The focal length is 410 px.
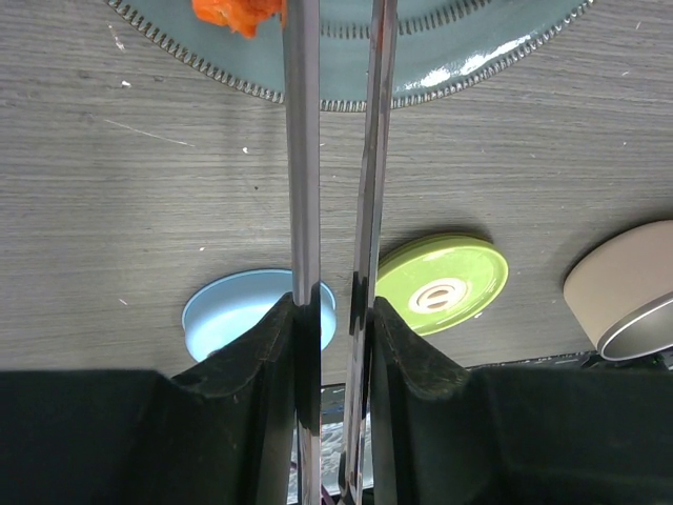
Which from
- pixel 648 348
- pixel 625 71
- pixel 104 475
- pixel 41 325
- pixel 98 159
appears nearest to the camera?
pixel 104 475

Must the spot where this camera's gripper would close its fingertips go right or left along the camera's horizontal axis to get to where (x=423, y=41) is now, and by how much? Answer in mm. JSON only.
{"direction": "right", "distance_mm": 35}

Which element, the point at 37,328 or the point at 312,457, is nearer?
the point at 312,457

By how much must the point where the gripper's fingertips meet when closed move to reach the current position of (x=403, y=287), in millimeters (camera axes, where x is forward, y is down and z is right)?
(145, 7, 49)

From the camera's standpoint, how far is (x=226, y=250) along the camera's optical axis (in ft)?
0.807

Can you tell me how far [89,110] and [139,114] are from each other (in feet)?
0.061

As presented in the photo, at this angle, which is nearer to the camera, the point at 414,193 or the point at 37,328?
the point at 414,193

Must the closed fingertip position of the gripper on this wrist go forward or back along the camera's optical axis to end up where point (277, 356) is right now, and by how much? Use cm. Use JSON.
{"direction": "back", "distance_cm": 6.2}

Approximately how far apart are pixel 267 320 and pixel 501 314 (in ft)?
1.086

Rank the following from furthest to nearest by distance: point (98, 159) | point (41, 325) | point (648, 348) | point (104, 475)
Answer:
point (648, 348)
point (41, 325)
point (98, 159)
point (104, 475)

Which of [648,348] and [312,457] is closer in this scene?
[312,457]

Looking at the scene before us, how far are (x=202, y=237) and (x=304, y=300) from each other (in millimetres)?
140

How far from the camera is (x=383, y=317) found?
0.116m

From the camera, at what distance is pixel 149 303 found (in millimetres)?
268

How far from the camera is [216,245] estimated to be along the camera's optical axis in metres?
0.240

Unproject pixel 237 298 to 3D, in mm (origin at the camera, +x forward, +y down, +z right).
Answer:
(257, 27, -62)

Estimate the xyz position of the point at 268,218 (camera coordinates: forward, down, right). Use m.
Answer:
(0.233, -0.020, -0.039)

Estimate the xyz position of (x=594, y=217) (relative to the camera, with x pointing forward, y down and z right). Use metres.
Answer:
(0.302, -0.027, 0.190)

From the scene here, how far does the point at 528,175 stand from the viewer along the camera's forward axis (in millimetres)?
251

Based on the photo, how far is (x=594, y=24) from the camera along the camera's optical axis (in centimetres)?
18.5

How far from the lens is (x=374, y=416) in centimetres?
9.7

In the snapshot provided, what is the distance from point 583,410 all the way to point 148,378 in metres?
0.036

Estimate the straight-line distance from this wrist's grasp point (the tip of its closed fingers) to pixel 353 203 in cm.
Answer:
10.1

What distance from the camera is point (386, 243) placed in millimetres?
273

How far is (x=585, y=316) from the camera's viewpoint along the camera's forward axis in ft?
1.112

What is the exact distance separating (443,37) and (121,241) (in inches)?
7.37

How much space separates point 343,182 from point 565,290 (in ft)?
0.828
